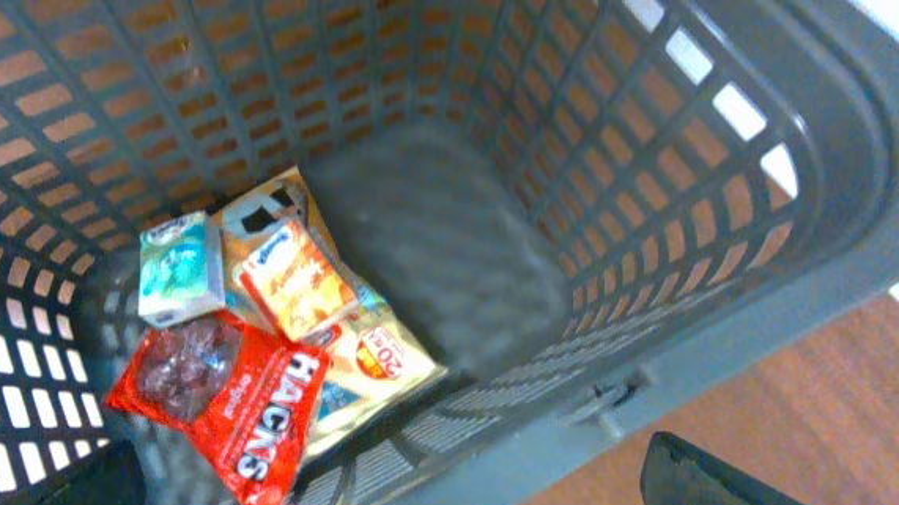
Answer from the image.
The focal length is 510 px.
What is the depth value of the grey basket at 595,165? Answer in inches. No need to be exact. -> 13
Distance between the blue-green tissue pack at 180,244 and the red snack packet at 246,431 please
Answer in inches. No need to be exact. -> 5
Do you know how wide the blue-green tissue pack at 180,244 is? Answer in inches. No need to be exact. -> 2
